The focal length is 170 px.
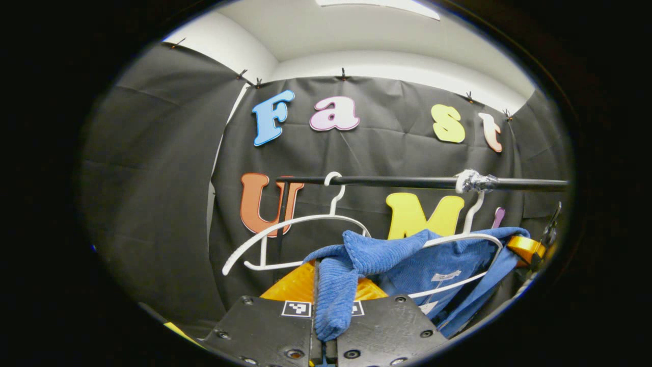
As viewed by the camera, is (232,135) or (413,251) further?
(232,135)

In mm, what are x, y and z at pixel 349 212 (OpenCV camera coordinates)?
(85, 105, 568)

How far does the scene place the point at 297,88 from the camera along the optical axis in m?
0.727

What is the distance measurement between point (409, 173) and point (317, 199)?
1.189 ft

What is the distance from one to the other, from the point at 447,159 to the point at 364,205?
0.410 metres

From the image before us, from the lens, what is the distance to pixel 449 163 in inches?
20.09

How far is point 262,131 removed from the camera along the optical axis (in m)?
0.693

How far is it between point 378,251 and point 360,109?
0.702 metres

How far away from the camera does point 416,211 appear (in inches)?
19.74

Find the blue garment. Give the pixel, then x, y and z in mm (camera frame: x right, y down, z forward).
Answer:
(438, 260), at (127, 94, 133)

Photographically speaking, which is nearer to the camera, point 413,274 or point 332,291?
point 332,291

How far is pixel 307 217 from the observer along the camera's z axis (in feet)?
0.803

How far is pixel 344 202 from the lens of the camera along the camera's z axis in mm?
577

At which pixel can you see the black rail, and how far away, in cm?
(397, 181), 20.3 cm

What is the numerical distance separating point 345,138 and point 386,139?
0.545 feet

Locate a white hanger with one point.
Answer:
(469, 236)

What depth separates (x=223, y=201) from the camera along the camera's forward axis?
0.647 m

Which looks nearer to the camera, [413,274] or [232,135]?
[413,274]

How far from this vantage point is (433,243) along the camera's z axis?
134 mm

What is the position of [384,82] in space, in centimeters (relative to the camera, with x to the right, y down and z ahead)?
(31.3, -62.6, 65.5)
